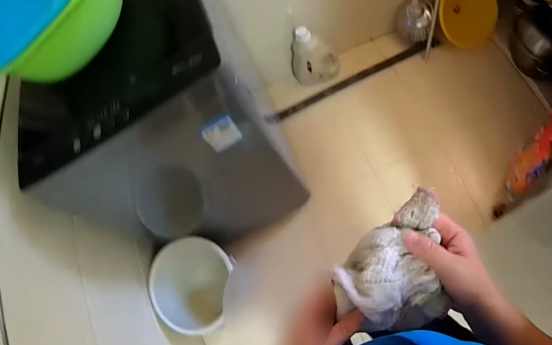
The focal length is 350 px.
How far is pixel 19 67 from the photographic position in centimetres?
47.9

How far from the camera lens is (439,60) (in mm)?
1481

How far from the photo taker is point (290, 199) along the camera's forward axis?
4.312 feet

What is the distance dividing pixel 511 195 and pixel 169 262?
1.27 meters

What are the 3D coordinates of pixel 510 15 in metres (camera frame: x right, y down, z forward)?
(1.114, -0.774, 1.302)

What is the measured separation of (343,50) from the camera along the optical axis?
1.60 meters

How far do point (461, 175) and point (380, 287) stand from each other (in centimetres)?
125.0

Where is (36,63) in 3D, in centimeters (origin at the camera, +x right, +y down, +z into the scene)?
(-41.9, -18.7, 48.7)

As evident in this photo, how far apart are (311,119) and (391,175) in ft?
1.36

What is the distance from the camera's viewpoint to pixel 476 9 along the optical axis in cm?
136.1

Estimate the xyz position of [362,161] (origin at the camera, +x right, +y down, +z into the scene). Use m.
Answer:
(0.342, -0.044, 1.377)

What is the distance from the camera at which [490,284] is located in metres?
0.28

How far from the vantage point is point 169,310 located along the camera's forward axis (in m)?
1.12

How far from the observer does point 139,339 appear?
3.083 ft

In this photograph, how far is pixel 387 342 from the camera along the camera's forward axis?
1.188 feet
